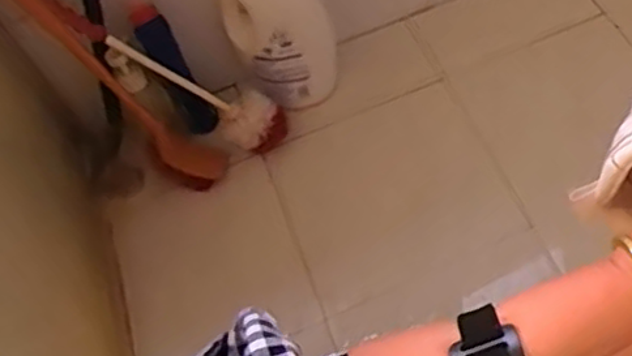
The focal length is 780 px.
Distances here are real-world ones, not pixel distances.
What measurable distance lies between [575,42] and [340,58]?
0.39 metres

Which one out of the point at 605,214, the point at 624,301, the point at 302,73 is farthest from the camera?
the point at 302,73

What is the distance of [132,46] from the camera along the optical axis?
1.12m

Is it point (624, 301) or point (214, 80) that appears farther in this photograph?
point (214, 80)

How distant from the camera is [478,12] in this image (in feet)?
4.08

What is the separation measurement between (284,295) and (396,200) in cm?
22.5

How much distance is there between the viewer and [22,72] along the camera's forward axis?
3.742ft

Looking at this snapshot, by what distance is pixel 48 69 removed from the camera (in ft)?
3.73

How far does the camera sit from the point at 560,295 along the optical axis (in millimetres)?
387

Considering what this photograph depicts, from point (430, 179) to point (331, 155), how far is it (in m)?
0.16

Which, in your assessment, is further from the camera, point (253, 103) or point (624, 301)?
point (253, 103)

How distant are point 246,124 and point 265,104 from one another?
41 mm

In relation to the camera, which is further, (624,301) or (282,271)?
(282,271)

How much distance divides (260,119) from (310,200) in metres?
0.15

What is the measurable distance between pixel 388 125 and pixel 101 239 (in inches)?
17.81

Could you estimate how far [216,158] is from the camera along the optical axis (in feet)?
3.92

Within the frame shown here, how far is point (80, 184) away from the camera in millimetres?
1177

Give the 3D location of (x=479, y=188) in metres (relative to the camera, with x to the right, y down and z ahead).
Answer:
(0.260, 0.017, 1.219)

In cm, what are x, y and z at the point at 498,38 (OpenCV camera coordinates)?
(29.8, -22.9, 123.6)

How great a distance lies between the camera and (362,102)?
4.084 feet

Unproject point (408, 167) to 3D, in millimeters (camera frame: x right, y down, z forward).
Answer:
(148, -17, 1244)

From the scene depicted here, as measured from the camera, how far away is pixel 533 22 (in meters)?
1.23

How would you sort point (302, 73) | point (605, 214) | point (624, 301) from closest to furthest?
point (624, 301), point (605, 214), point (302, 73)
